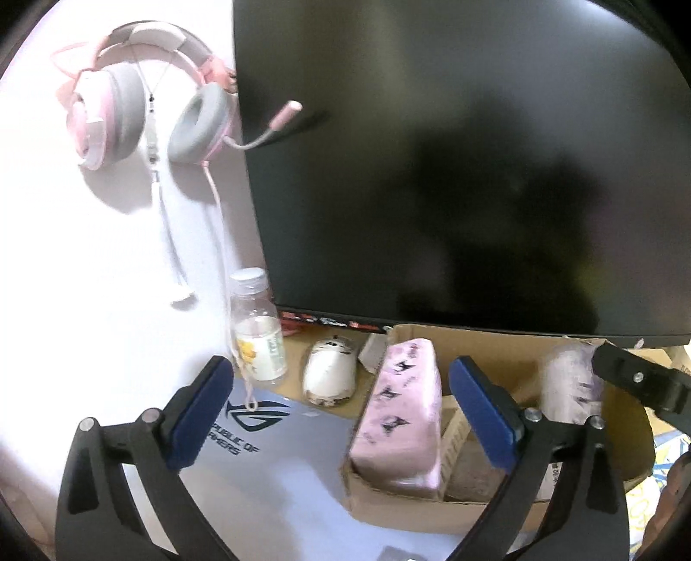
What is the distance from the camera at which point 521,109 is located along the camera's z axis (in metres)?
0.12

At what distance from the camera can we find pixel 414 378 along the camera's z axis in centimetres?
15.6

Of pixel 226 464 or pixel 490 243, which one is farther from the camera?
pixel 226 464

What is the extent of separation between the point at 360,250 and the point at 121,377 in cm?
29.1

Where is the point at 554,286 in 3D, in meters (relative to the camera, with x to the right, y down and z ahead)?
(0.182, 0.003, 0.174)

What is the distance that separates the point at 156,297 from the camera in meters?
0.26

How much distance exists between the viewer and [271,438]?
237 millimetres

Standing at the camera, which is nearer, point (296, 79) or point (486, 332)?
point (296, 79)

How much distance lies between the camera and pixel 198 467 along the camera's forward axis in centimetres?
19.4

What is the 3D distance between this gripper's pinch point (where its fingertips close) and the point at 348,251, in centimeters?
11.4

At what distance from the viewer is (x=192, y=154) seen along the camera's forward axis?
0.710 feet

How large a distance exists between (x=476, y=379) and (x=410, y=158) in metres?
0.15

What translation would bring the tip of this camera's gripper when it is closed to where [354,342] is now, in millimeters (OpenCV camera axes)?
(17, 46, 228)

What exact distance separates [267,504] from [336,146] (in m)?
0.30

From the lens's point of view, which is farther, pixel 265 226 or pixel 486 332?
pixel 265 226

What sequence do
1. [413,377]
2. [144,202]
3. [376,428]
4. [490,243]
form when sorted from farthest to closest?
[144,202] → [490,243] → [413,377] → [376,428]

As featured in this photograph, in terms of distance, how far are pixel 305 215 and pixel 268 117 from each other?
3.68 inches

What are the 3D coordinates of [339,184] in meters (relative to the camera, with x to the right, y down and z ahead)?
(-0.002, -0.077, 0.199)

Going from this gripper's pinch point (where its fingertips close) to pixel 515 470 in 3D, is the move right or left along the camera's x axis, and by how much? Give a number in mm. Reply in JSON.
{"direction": "right", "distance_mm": 43}

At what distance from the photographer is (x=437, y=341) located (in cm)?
22.5

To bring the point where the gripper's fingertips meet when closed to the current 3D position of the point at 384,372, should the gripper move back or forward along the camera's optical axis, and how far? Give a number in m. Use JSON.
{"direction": "forward", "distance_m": 0.042}

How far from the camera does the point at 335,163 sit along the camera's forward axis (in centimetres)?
19.1

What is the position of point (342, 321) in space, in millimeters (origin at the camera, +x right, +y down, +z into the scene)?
(1, 39, 265)

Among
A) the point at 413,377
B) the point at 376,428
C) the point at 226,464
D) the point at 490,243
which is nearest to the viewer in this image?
the point at 376,428

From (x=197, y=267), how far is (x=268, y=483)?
0.879 feet

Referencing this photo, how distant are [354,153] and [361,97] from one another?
45 millimetres

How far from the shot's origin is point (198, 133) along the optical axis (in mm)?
200
